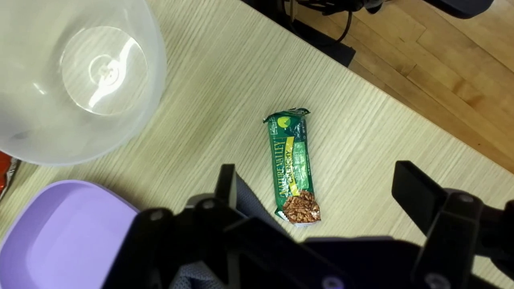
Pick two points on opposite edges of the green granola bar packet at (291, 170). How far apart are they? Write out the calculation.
Physical size ≈ 13.2 cm
Endpoints: (285, 110), (298, 226)
Size in the image = √((298 − 285)² + (226 − 110)²) = 117 px
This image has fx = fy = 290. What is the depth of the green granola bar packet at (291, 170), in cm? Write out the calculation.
Distance = focal length × physical size ÷ size in the image = 290 × 13.2 ÷ 117 = 32.7 cm
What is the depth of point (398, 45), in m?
1.017
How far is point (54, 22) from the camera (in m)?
0.341
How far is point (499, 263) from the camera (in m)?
0.116
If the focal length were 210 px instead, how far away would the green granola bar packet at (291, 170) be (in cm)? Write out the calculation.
Distance = focal length × physical size ÷ size in the image = 210 × 13.2 ÷ 117 = 23.7 cm
